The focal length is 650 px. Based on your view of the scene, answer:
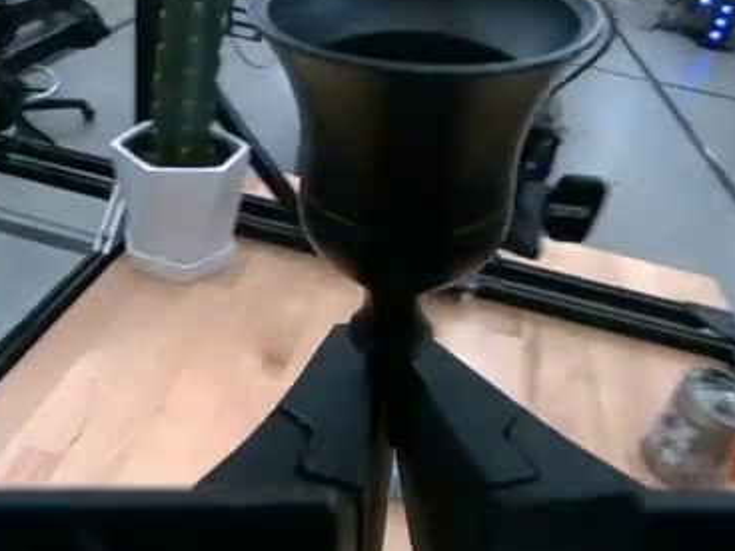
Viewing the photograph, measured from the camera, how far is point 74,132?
2.586 meters

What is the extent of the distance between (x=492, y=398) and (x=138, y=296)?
0.655 meters

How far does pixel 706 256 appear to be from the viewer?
288.2cm

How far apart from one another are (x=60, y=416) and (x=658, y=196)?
128.18 inches

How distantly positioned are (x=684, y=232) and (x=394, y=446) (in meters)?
3.252

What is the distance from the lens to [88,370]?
587mm

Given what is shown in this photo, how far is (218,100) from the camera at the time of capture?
71.7 centimetres

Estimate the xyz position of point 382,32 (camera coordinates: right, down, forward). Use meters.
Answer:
(0.002, -0.036, 0.095)

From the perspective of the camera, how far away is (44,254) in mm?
1957

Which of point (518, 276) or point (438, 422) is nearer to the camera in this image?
point (438, 422)

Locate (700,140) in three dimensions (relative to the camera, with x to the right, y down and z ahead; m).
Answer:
(1.995, -0.817, 4.013)

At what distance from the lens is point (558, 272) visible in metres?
0.846

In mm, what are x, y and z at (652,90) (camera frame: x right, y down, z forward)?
(2016, -1319, 4703)

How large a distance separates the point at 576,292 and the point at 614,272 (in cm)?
9.5

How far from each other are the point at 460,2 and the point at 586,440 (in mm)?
613

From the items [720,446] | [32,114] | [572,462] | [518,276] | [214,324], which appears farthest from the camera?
[32,114]

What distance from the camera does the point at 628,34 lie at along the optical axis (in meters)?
5.673

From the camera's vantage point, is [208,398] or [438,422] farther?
[208,398]

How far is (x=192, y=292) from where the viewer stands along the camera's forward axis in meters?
0.704

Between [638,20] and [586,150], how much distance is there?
306.4 centimetres

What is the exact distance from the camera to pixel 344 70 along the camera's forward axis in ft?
0.224

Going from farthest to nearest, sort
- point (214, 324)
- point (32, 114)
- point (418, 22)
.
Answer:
1. point (32, 114)
2. point (214, 324)
3. point (418, 22)

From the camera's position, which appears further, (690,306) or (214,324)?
(690,306)
